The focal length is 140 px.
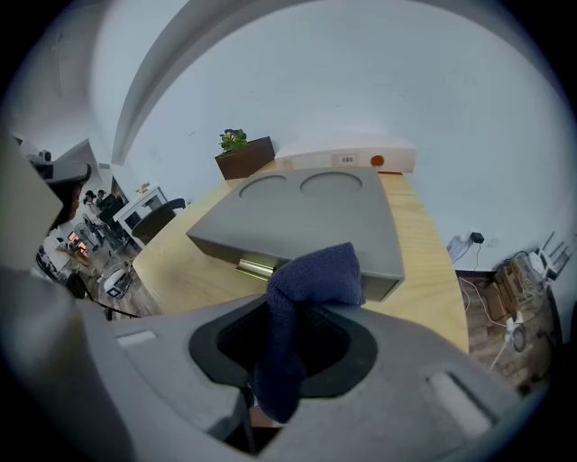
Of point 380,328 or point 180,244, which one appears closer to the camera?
point 380,328

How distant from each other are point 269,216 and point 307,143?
0.983 ft

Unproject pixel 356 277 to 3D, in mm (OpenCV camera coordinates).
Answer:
(47, 33, 82)

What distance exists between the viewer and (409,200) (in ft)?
0.590

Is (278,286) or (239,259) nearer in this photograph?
(278,286)

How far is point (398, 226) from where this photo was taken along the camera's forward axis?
152mm

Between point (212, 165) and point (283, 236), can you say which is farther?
point (212, 165)

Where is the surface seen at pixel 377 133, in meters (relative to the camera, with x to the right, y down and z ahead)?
(0.290, -0.300, 0.334)

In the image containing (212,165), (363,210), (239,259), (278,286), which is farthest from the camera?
(212,165)

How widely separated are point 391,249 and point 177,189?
4.861ft

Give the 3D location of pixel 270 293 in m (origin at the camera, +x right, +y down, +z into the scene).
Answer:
(-0.011, 0.048, 0.094)

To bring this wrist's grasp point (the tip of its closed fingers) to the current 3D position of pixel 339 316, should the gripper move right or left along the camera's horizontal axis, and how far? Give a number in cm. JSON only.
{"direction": "right", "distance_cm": 3.7}

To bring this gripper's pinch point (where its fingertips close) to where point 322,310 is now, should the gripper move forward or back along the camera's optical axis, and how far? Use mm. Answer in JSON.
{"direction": "back", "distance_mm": 32}

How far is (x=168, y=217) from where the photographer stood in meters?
0.845

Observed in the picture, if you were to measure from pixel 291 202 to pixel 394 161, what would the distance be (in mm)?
252

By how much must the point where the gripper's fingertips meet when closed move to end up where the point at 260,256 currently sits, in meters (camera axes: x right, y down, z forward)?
(-0.016, -0.028, 0.011)

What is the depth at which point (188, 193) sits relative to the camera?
0.997 metres

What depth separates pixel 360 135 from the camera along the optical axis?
326 millimetres

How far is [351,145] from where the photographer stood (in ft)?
0.819

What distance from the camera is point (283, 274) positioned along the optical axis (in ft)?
0.313

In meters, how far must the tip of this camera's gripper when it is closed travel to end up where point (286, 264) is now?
0.028

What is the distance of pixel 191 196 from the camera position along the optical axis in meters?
1.008

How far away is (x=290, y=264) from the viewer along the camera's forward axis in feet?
0.319

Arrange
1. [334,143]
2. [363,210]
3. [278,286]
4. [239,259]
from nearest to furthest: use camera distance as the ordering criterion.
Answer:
[278,286] < [363,210] < [239,259] < [334,143]

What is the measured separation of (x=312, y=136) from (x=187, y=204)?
1.249m

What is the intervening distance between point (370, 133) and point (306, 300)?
0.522 meters

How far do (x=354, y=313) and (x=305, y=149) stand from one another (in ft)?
1.091
